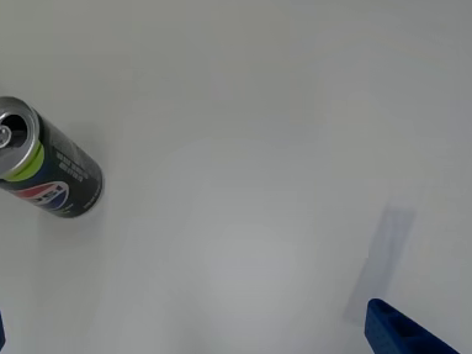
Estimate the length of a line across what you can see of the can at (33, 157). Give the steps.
True size ≈ 4.8 cm
Edges: (10, 192), (54, 127)
Size in pixels = √((54 - 10)² + (192 - 127)²) = 78 px
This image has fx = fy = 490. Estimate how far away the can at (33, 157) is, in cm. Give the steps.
Depth = focal length · true size / size in pixels = 490 · 4.8 / 78 = 30.2 cm
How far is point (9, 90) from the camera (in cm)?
42.4
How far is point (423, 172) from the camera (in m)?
0.333
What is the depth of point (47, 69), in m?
0.422
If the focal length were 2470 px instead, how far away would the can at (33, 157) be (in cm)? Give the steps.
Depth = focal length · true size / size in pixels = 2470 · 4.8 / 78 = 152.0 cm
